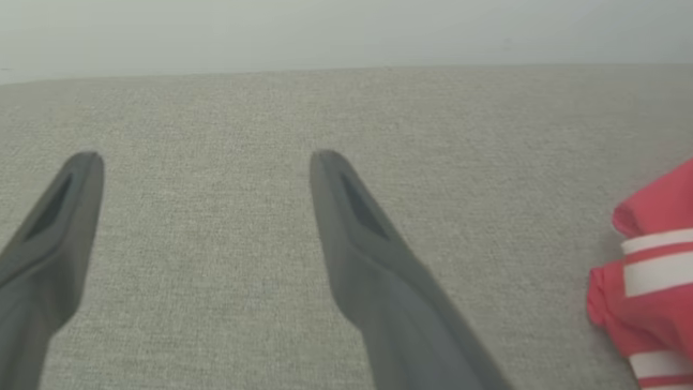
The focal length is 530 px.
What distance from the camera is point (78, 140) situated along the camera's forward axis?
339mm

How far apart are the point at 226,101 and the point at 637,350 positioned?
292 mm

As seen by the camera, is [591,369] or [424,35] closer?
[591,369]

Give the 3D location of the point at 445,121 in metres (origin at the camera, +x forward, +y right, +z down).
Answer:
(0.374, 0.064, -0.050)

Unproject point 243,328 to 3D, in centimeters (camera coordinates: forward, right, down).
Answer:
(22.8, -4.4, 5.7)

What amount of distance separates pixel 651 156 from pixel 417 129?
13.2cm

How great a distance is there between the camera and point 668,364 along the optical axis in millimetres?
223

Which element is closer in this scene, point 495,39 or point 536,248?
point 536,248

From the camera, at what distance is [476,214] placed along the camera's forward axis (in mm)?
294

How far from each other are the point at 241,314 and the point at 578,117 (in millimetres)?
270

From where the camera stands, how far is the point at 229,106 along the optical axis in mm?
390

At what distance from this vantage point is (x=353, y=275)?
83 millimetres

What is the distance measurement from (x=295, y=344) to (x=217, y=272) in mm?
53

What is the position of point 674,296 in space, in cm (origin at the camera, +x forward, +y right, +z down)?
(19.8, 10.4, 3.2)

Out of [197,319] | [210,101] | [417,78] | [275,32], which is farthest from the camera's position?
[275,32]

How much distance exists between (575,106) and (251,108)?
0.227m

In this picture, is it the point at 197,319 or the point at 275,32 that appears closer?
the point at 197,319

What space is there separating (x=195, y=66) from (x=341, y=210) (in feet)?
1.950

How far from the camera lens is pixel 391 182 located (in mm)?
312

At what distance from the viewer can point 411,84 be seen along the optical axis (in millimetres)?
431

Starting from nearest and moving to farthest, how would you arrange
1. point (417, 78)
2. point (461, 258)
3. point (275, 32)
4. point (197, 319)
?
point (197, 319)
point (461, 258)
point (417, 78)
point (275, 32)

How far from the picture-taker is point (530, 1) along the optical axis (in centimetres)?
62.9

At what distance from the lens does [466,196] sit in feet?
1.006
